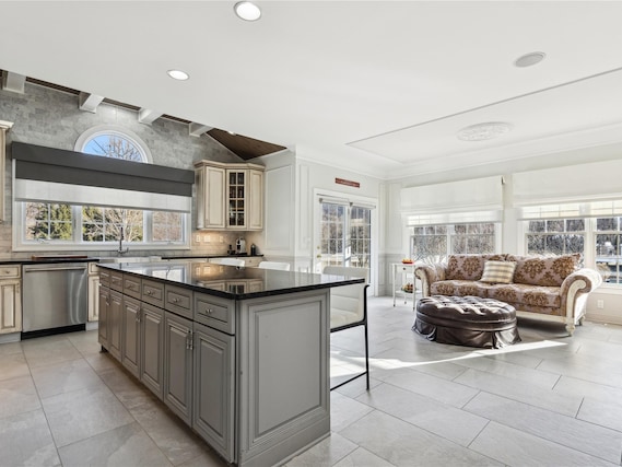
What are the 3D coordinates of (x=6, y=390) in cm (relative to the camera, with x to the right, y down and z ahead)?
(-227, 117, 260)

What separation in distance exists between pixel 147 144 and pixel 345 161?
3367mm

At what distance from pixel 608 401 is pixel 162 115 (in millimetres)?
6223

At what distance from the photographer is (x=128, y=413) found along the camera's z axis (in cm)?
224

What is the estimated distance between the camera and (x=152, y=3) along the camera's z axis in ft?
7.54

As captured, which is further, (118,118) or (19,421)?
(118,118)

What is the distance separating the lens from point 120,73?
10.7ft

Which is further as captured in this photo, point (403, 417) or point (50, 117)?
point (50, 117)

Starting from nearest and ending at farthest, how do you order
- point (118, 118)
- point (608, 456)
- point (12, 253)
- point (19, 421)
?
point (608, 456)
point (19, 421)
point (12, 253)
point (118, 118)

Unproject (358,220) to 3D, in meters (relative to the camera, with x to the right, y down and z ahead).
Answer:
(0.94, -0.26, 6.86)

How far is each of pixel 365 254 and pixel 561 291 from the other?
3.46m

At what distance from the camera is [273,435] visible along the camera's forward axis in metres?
1.74

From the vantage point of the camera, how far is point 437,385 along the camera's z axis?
2.67 m

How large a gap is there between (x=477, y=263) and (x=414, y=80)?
3269mm

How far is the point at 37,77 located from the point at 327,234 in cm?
437

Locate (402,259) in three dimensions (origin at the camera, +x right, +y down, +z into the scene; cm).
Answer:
(181, 52, 678)

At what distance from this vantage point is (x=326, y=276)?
240 cm

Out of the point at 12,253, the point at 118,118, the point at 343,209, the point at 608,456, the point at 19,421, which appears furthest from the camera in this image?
the point at 343,209

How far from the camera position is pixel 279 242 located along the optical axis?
5870 millimetres

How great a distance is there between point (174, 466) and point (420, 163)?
6236mm

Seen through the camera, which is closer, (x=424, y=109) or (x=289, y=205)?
(x=424, y=109)

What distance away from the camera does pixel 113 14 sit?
2411 millimetres

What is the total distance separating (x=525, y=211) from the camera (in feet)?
17.7
